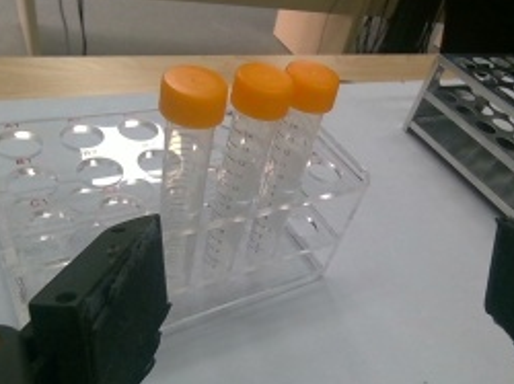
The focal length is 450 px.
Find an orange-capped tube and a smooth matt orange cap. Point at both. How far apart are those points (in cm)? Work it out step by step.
Orange-capped tube: pixel (192, 103), depth ≈ 13.4 cm
Smooth matt orange cap: pixel (315, 79), depth ≈ 16.0 cm
Offset across the image ≈ 4.3 cm
Depth offset = 16.0 − 13.4 = 2.6 cm
Distance = √(offset across the image² + depth offset²) = √(4.3² + 2.6²) = 5.0 cm
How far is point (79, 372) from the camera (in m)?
0.065
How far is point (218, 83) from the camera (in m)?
0.141
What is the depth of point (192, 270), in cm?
20.2
